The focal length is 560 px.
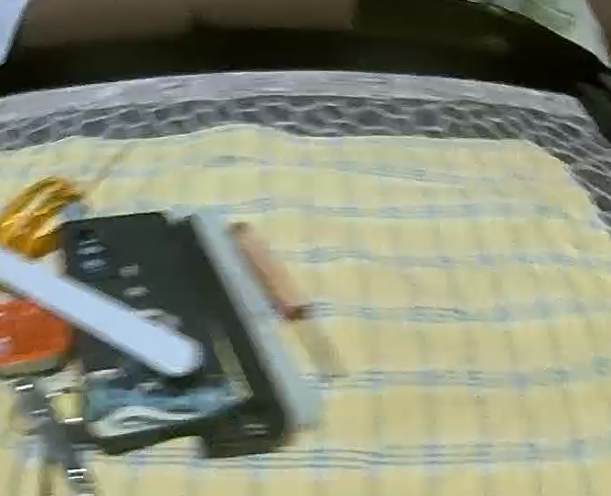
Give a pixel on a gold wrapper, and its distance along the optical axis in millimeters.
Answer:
[36,212], 347 millimeters

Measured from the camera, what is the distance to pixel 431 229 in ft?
1.249

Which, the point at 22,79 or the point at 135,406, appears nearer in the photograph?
the point at 135,406

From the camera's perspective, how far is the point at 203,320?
0.299 m

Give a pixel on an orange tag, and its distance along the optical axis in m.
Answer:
(21,331), 0.275 m

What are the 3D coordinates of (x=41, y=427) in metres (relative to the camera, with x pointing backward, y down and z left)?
(-0.248, 0.089, 0.130)

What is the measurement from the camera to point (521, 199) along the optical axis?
0.413 metres

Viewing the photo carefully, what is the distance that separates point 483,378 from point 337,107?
0.296 metres

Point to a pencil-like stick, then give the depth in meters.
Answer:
(273, 279), 0.329 meters

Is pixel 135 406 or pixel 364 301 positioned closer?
pixel 135 406

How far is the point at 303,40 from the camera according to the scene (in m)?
0.963

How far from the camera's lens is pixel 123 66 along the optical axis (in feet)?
3.203

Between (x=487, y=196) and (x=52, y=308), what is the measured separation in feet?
1.029

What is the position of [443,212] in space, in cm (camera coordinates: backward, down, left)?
(-39.5, -2.8, -9.9)

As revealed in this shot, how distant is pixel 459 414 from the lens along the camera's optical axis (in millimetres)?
276

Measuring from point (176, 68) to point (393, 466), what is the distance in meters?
0.904

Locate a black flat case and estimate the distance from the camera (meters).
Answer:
(164, 298), 0.305 meters

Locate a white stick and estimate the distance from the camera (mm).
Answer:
[88,307], 280 mm

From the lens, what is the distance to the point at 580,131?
1.708ft

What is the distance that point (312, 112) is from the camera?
1.631 feet

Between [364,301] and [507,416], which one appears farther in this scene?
[364,301]

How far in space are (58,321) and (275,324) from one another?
0.396ft
